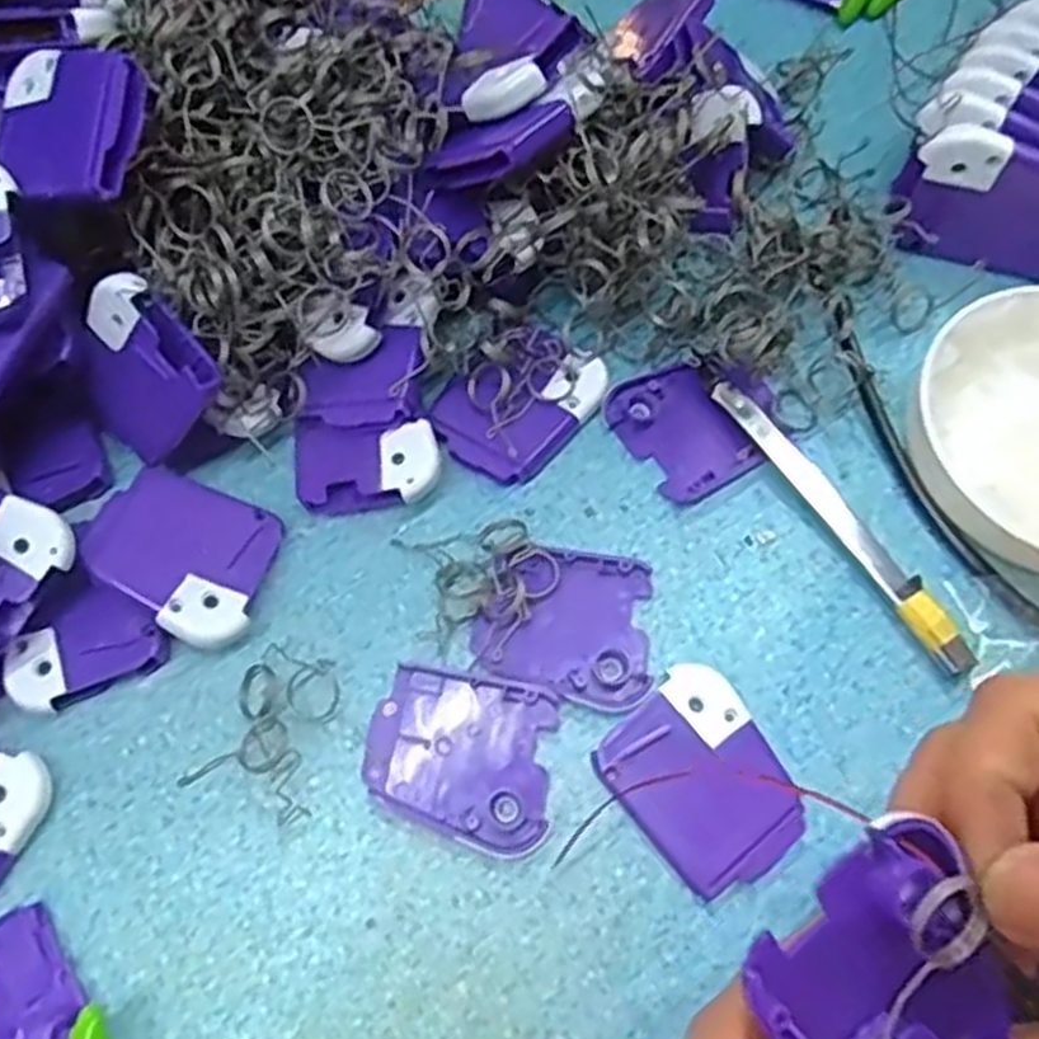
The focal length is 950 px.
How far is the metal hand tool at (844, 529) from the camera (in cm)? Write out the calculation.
Edges: (720, 379), (968, 672)
True span across the line of sight ≈ 13.7 cm
Apparent span = √((968 − 720)² + (672 − 379)²) = 384 px
Depth = focal length × true span ÷ apparent span = 950 × 13.7 ÷ 384 = 33.9 cm
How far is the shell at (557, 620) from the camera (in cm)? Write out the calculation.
Edges: (472, 639), (648, 639)
True span across the line of sight ≈ 6.1 cm
Apparent span = 648 − 472 = 176 px
Depth = focal length × true span ÷ apparent span = 950 × 6.1 ÷ 176 = 32.9 cm
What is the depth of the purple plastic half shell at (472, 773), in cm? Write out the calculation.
Edges: (364, 752), (549, 784)
True span across the line of sight ≈ 6.2 cm
Apparent span = √((549 − 364)² + (784 − 752)²) = 188 px
Depth = focal length × true span ÷ apparent span = 950 × 6.2 ÷ 188 = 31.3 cm
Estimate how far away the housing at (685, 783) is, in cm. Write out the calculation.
Edges: (642, 705), (772, 867)
True span across the line of sight ≈ 6.7 cm
Apparent span = √((772 − 642)² + (867 − 705)²) = 208 px
Depth = focal length × true span ÷ apparent span = 950 × 6.7 ÷ 208 = 30.6 cm
